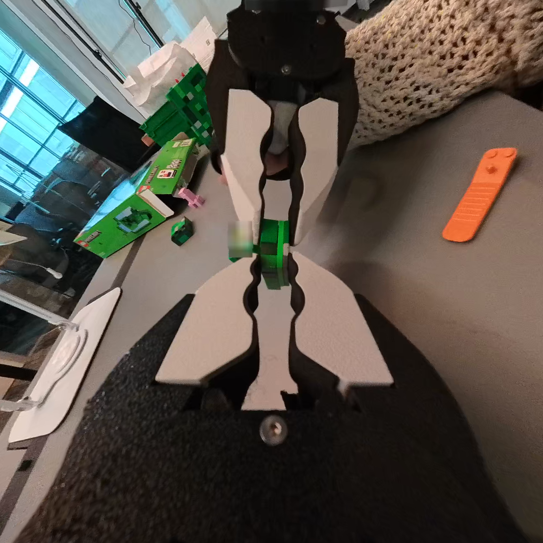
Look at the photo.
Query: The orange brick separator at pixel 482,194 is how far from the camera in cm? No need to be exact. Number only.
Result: 15
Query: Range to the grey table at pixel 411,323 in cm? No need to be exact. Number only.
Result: 14
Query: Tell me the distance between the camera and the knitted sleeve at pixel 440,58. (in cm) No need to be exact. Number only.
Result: 19
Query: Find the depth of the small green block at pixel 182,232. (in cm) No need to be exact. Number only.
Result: 37
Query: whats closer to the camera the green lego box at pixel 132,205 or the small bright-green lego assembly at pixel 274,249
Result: small bright-green lego assembly
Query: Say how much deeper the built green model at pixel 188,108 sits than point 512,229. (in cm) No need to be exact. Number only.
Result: 21
